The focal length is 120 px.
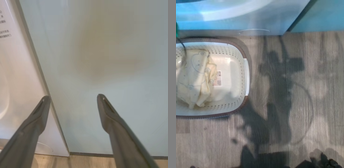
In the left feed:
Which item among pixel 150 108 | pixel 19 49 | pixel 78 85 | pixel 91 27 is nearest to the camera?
pixel 91 27

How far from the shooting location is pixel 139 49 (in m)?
0.180

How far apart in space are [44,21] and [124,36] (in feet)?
0.387

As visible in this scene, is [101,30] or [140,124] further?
[140,124]

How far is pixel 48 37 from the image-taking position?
6.88 inches

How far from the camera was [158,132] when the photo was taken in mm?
309

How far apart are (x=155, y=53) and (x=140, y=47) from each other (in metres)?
0.026

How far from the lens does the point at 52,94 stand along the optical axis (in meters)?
0.248

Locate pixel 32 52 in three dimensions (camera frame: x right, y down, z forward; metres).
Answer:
(-0.088, -0.054, 0.191)

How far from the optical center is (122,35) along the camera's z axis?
169mm

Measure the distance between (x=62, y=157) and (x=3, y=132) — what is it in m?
0.262

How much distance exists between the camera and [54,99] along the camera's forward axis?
0.839 feet

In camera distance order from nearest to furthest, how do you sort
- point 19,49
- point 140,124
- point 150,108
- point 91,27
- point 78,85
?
1. point 91,27
2. point 19,49
3. point 78,85
4. point 150,108
5. point 140,124

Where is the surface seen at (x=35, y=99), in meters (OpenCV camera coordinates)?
(-0.114, 0.036, 0.260)

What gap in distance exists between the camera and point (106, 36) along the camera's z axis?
6.72 inches

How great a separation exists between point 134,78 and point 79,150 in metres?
0.332

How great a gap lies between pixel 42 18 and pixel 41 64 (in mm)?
76

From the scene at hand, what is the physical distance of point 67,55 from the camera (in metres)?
0.191

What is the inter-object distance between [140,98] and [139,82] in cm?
4.1

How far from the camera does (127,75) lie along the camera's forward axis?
0.209 m

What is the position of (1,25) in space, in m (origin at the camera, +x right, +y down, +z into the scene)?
(-0.130, -0.092, 0.166)

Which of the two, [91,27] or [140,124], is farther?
[140,124]

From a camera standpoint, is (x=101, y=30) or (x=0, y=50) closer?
(x=101, y=30)
